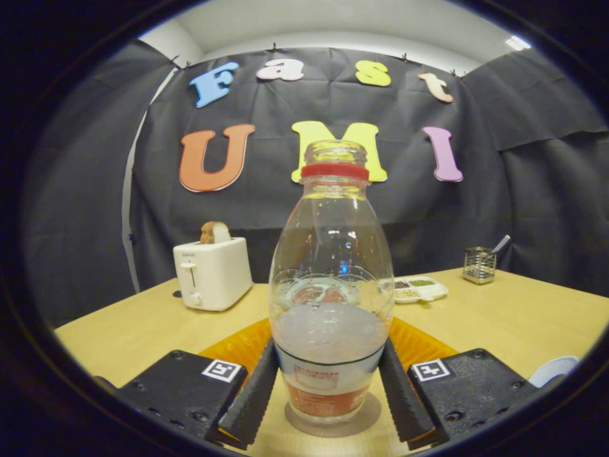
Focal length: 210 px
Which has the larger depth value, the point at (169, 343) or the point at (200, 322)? point at (200, 322)
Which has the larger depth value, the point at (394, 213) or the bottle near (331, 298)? point at (394, 213)
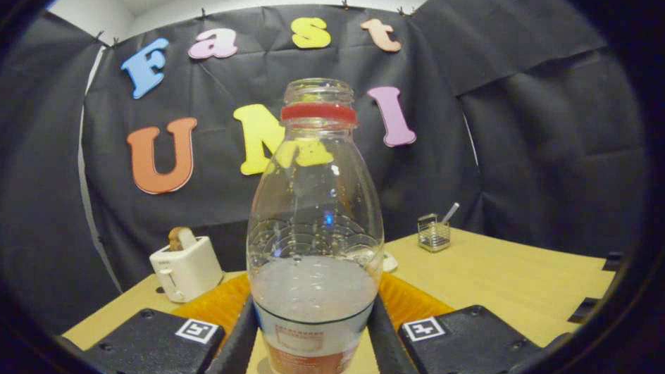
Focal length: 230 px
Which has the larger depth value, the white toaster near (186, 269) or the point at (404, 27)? point at (404, 27)
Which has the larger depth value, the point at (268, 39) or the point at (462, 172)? point at (462, 172)
